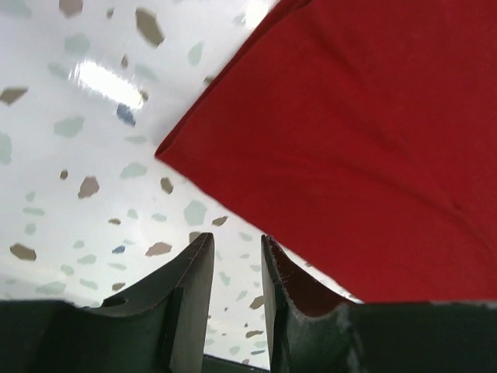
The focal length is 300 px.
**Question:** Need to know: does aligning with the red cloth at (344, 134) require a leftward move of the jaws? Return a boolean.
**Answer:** false

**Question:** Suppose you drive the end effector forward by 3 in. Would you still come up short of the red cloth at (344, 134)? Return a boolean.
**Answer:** true

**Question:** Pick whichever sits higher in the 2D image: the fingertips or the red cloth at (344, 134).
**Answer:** the red cloth at (344, 134)

